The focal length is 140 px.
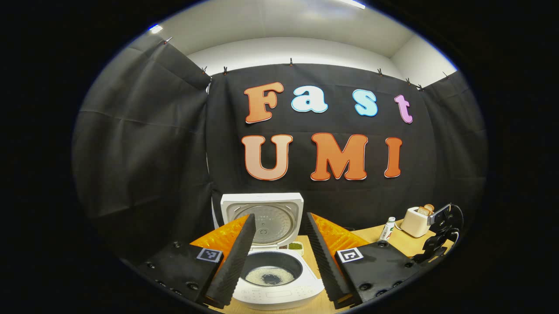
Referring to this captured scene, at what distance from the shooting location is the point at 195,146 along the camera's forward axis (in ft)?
2.554

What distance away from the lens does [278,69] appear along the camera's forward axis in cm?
88.8

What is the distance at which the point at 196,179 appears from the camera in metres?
0.775

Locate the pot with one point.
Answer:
(270, 274)

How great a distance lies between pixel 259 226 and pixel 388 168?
34.34 inches

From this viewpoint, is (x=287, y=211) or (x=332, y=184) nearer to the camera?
(x=287, y=211)

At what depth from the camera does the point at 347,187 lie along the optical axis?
77.2 cm

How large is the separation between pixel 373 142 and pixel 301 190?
58.9cm

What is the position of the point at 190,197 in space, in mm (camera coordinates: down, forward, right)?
(271, 692, -547)

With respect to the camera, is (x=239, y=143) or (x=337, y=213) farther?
(x=239, y=143)

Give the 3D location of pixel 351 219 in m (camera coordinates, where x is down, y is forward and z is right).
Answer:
(0.450, 0.744, 0.459)

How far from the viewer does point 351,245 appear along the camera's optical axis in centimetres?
7.3

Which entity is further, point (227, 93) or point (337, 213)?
point (227, 93)

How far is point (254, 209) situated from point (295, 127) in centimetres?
63.7

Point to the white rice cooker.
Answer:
[279,292]

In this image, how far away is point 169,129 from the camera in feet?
1.768

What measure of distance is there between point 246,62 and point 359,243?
1421 millimetres

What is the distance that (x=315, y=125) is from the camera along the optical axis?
2.725ft

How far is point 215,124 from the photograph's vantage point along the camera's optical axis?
2.943 feet
